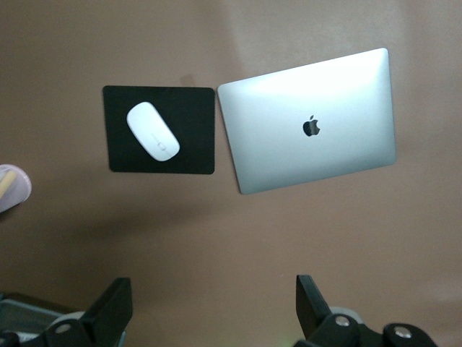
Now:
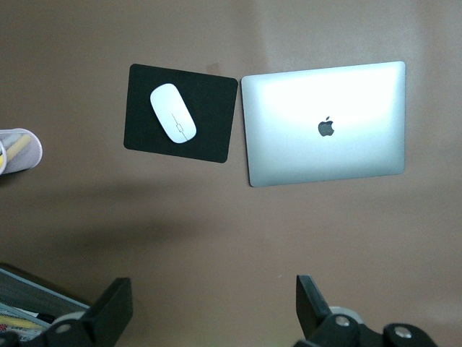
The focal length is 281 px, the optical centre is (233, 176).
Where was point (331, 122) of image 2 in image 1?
[316, 121]
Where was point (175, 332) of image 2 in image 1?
[187, 337]
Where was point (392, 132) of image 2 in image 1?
[380, 123]
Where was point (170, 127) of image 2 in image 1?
[152, 147]
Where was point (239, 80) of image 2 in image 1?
[215, 89]
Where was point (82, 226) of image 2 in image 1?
[83, 251]
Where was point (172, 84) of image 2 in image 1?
[147, 103]
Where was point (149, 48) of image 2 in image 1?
[118, 68]
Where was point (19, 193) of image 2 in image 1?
[16, 226]
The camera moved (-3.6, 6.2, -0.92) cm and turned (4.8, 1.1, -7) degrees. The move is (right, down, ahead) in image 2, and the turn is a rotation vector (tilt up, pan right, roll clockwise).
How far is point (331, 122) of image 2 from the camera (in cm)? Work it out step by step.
Same point in image 1: (316, 121)
Lens distortion: small
With the camera's turn undone = (316, 121) rotated by (-4.8, -1.1, 7) degrees = (314, 155)
Parallax in y = 155 − 122 = 33 px
Pixels from centre = 155 − 176 = -21 px
Depth = (focal length × move down − pixels from centre × move ahead) / parallax = (281 × 6.2 − (-21) × (-0.92)) / 33 = (1742.2 − 19.32) / 33 = 1722.88 / 33 = 52.2 cm
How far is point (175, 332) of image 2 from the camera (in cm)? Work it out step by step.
Same point in image 1: (187, 337)
Lens distortion: small
With the camera's turn undone = (187, 337) rotated by (-4.8, -1.1, 7) degrees = (157, 363)
Parallax in y = 363 − 332 = 31 px
Pixels from centre = 363 − 176 = 187 px
Depth = (focal length × move down − pixels from centre × move ahead) / parallax = (281 × 6.2 − 187 × (-0.92)) / 31 = (1742.2 − (-172.04)) / 31 = 1914.24 / 31 = 61.7 cm
